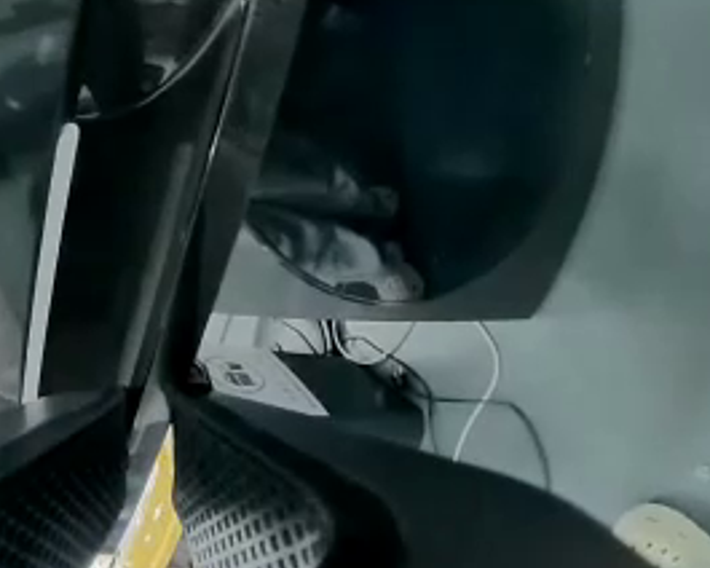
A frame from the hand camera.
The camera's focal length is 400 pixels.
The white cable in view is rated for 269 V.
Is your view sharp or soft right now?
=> The view is rather soft and blurry, with little fine detail.
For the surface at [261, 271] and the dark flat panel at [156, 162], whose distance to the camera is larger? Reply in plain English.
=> Checking the surface at [261, 271] against the dark flat panel at [156, 162], the farther from the camera turns out to be the surface at [261, 271].
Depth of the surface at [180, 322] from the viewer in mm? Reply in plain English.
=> Seen from the camera, the surface at [180, 322] lies at a depth of 99 millimeters.
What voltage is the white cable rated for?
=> The white cable is rated for 269 V.
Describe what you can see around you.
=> Two dark fingers with textured pads are at the bottom of the view, with something yellow and white between them. Beyond them are large dark, glossy surfaces, one with a curved edge and reflections in it. Black and white cables run near a dark box-like object with a white label, against a grey-green background.
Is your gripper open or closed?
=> It looks closed or nearly closed, as the two dark textured fingers are close together around something yellow.
